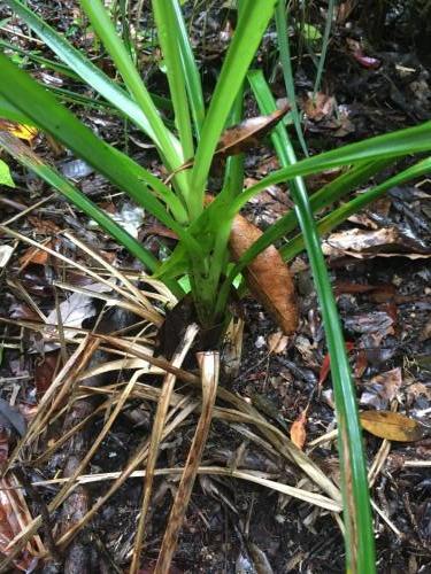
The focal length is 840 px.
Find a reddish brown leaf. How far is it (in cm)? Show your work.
Location: (240, 137)
Edge pixels: (164, 180), (290, 108)
Size in the image = √((290 − 164)² + (180 − 108)²) = 145 px
Actual size ≈ 14.8 cm
Depth = focal length × actual size ÷ size in the image = 840 × 14.8 ÷ 145 = 85.7 cm
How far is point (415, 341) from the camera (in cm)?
121.2
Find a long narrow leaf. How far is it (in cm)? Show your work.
Location: (316, 207)
Edge pixels: (231, 271), (387, 161)
Size in the image = √((387 − 231)² + (271 − 161)²) = 191 px
Actual size ≈ 21.3 cm
Depth = focal length × actual size ÷ size in the image = 840 × 21.3 ÷ 191 = 93.7 cm
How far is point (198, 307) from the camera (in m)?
1.038
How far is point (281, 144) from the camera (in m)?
0.977
